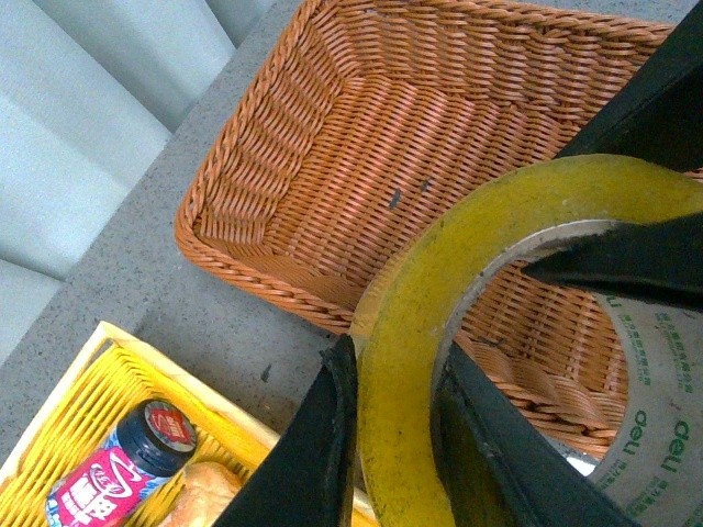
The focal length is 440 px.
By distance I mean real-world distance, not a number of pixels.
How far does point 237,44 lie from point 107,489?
40.1cm

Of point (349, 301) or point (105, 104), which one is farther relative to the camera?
point (105, 104)

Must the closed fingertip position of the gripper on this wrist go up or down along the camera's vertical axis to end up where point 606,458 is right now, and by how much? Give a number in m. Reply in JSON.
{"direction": "down", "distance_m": 0.036}

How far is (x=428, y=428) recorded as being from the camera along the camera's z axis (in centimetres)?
8.2

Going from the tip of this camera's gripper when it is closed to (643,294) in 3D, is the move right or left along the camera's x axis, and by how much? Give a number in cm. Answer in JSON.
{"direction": "right", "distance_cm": 4.4}

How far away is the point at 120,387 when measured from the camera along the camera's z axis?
11.35 inches

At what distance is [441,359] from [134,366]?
25.9cm

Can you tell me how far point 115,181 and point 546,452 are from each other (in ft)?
1.336

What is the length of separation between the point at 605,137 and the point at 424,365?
0.065 m

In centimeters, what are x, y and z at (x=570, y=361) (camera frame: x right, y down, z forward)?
(12.8, 5.3, 25.2)

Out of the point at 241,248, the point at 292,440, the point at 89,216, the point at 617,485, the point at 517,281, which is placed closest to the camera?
the point at 292,440

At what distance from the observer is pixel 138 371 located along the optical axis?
0.285m

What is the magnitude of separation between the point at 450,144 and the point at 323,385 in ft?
0.915

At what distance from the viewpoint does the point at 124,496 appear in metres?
0.251

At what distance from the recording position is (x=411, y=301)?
0.084 metres

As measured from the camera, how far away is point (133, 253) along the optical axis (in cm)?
37.1

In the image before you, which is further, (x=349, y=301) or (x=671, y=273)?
(x=349, y=301)

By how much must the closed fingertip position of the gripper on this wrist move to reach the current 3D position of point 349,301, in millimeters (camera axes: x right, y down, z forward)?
(-11, 1, 174)

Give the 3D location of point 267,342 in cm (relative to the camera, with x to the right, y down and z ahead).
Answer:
(-5.9, 5.1, 31.3)

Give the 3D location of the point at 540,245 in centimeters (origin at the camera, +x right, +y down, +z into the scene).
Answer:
(3.9, -0.5, 8.9)

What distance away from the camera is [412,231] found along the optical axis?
12.00 inches

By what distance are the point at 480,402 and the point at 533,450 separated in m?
0.012

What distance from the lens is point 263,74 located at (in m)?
0.317

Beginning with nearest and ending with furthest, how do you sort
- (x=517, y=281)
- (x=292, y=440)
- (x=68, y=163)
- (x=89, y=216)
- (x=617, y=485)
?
(x=292, y=440) → (x=617, y=485) → (x=517, y=281) → (x=68, y=163) → (x=89, y=216)

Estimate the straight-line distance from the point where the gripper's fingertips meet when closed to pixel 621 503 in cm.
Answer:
7.5

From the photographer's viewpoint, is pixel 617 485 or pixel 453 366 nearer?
pixel 453 366

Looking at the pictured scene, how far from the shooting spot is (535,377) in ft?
0.793
